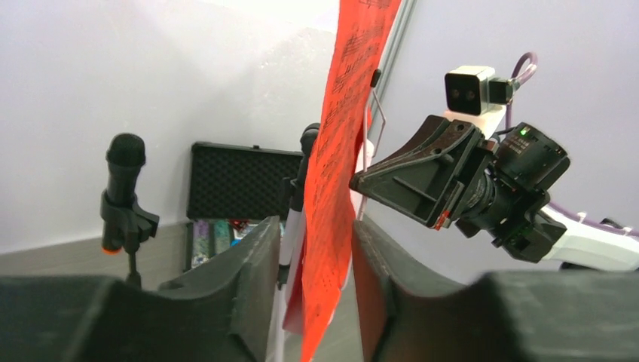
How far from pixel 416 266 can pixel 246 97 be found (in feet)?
2.825

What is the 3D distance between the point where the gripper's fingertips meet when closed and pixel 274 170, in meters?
0.798

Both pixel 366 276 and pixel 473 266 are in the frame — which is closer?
pixel 366 276

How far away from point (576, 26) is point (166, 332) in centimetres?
99.7

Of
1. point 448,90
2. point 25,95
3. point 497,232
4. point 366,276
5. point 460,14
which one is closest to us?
point 366,276

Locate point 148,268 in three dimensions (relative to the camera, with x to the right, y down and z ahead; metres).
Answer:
(-0.408, 0.207, 0.770)

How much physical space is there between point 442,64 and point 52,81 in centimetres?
97.6

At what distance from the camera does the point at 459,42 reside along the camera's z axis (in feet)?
3.092

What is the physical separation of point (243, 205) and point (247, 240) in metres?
0.852

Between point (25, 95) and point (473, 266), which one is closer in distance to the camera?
point (25, 95)

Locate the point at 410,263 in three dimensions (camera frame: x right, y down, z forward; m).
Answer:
(0.025, 0.022, 0.088)

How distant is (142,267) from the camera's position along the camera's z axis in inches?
30.39

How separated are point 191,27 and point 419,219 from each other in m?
0.679

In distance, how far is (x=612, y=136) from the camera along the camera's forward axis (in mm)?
702

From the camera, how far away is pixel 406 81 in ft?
3.556

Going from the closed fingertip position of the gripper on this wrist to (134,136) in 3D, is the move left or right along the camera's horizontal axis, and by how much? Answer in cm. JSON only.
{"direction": "left", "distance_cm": 25.7}

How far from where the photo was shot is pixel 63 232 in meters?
0.770

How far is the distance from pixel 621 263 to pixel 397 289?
0.555m

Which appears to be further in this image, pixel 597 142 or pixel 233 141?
pixel 233 141

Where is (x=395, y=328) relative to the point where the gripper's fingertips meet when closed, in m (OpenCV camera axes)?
(0.017, 0.009, -0.089)

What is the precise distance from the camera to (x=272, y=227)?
0.125 metres

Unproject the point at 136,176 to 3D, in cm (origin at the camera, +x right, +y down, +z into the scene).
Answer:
(-26.8, -0.8, 47.2)

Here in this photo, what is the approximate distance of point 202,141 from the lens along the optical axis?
0.866 meters

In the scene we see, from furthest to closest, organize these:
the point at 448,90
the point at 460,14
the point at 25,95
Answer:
the point at 460,14, the point at 25,95, the point at 448,90

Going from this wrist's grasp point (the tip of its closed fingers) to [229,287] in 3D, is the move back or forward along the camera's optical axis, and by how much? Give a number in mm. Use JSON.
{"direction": "back", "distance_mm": 82}

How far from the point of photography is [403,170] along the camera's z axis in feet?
0.948

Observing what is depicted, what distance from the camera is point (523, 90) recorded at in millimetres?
827
